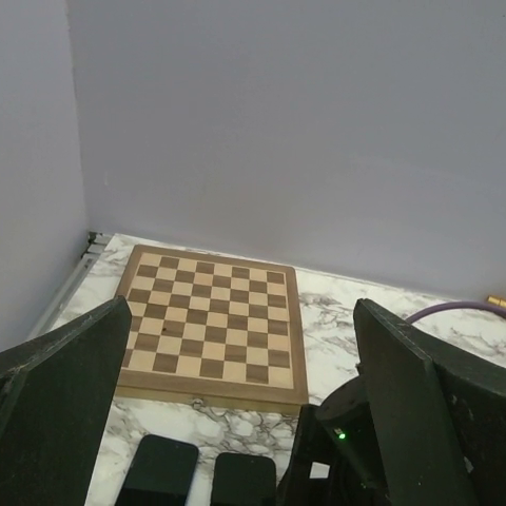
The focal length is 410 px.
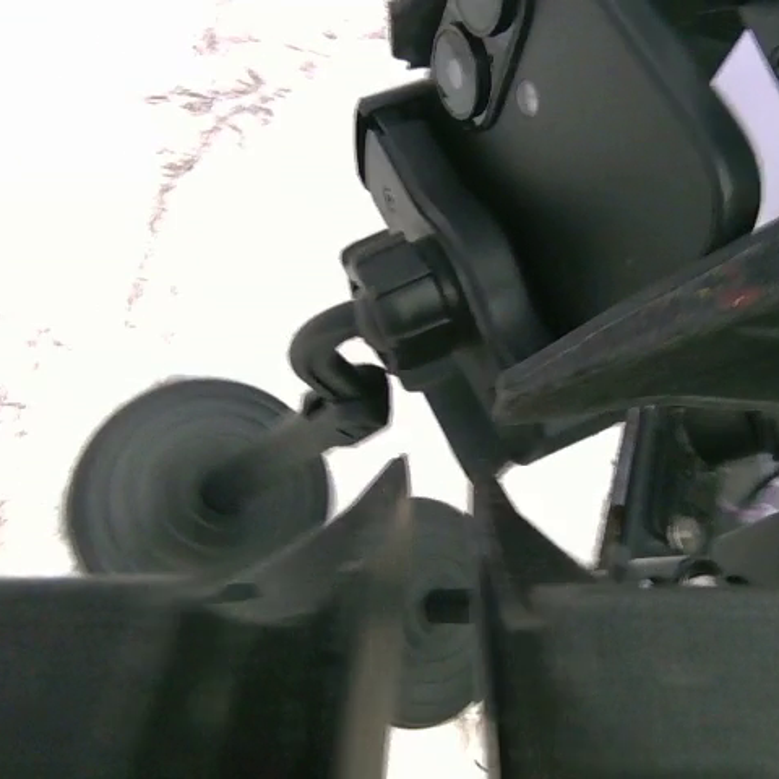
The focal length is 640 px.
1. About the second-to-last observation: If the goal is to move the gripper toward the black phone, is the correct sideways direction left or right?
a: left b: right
a
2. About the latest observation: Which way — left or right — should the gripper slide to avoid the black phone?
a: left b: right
a
